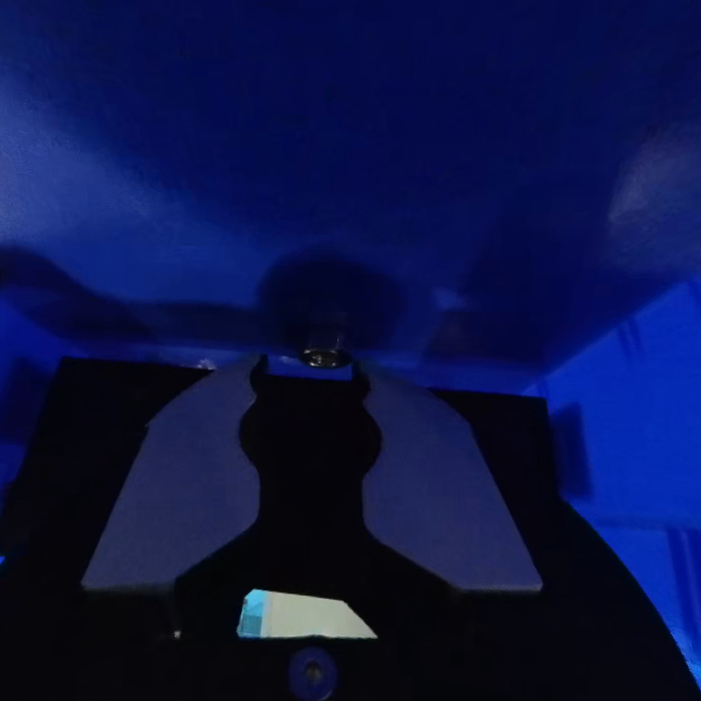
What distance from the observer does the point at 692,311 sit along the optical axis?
0.091 metres

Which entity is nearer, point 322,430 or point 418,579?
point 418,579

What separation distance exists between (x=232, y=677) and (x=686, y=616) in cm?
9.6

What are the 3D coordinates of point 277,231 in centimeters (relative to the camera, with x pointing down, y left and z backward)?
(-2.3, 1.5, -8.3)

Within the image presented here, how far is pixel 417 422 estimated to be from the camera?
0.314 feet

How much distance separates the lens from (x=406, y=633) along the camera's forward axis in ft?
0.171

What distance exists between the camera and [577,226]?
0.256 ft

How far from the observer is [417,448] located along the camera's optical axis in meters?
0.087

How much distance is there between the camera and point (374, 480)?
78 mm

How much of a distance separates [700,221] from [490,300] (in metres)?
0.038

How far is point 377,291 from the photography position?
10.2 centimetres

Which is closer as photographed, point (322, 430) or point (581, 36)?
point (581, 36)

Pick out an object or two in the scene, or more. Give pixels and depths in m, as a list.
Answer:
- blue bin (300,109): 0.061 m

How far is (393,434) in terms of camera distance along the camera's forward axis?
91 mm

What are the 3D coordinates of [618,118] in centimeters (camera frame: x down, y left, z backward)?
(-2.9, -3.4, -6.1)

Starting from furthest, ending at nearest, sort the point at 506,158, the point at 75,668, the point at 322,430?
the point at 322,430 → the point at 506,158 → the point at 75,668

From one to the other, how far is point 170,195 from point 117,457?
0.172 feet

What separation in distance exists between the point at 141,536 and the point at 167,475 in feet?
0.047
